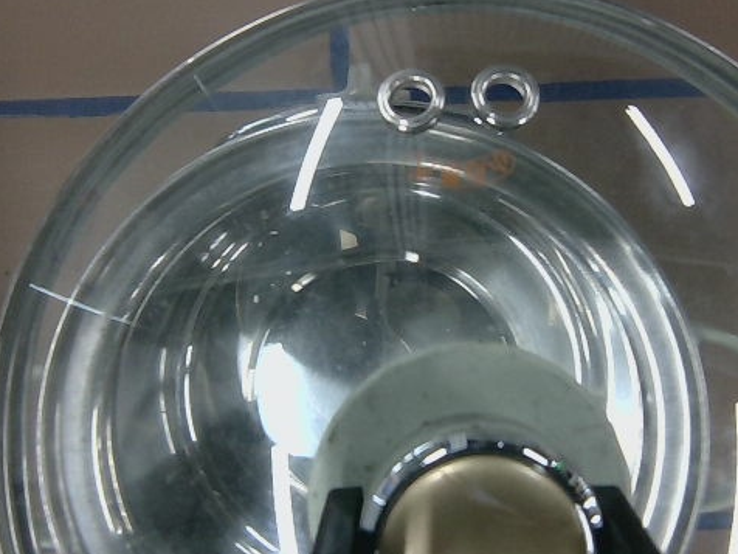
From where this photo was taken, how far away is the spot at <62, 166>?
1: 391 millimeters
2: 587 millimeters
-> 1
Work out whether the spot at <358, 474> or the spot at <343, 64> is the more distant one.
1: the spot at <358, 474>
2: the spot at <343, 64>
-> 2
what is distance of the spot at <87, 124> to the camera
1: 718 millimeters
2: 388 millimeters
-> 2
Camera distance of the spot at <138, 239>?
1: 557 millimeters
2: 337 millimeters
3: 920 millimeters
4: 204 millimeters
-> 4
Roughly how far is the spot at <62, 166> from the spot at <138, 418> in the actual scene?
1: 216 millimeters
2: 342 millimeters
-> 1
Depth reading at the spot at <138, 418>?
1: 223 millimeters
2: 146 millimeters
-> 1
